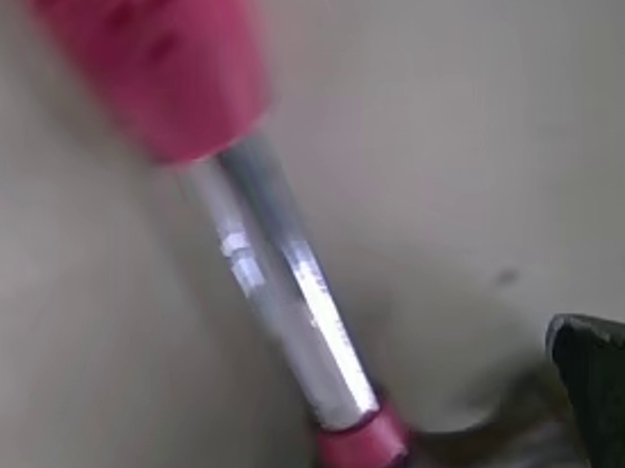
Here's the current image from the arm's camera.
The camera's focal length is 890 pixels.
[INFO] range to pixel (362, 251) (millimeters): 116
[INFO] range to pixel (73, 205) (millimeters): 102
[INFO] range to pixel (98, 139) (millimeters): 100
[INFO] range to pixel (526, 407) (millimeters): 125
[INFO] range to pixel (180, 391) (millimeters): 117
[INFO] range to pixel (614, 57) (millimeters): 115
